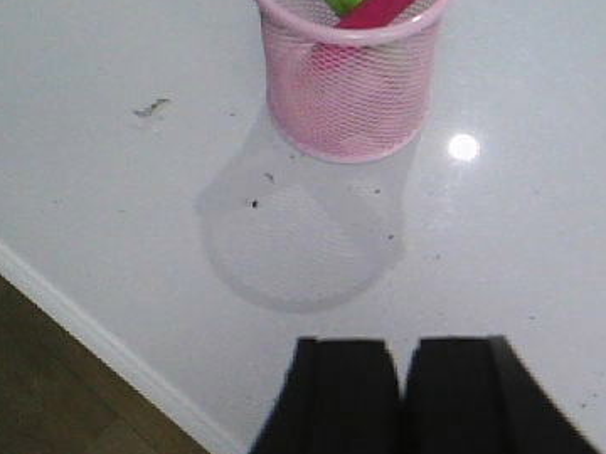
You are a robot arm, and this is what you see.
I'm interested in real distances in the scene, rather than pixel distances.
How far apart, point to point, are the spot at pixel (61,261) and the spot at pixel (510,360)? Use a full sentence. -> The vector from the spot at pixel (61,261) to the spot at pixel (510,360) has a length of 30.4 cm.
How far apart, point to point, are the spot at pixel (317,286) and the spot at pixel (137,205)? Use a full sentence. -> The vector from the spot at pixel (317,286) to the spot at pixel (137,205) has a length of 9.3 cm.
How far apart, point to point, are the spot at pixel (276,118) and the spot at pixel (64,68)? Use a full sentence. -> The vector from the spot at pixel (276,118) to the spot at pixel (64,68) has a length of 11.3 cm.
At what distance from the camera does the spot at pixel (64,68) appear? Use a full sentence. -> The spot at pixel (64,68) sits 42.9 cm from the camera.
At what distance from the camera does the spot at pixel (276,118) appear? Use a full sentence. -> The depth of the spot at pixel (276,118) is 40.3 cm.
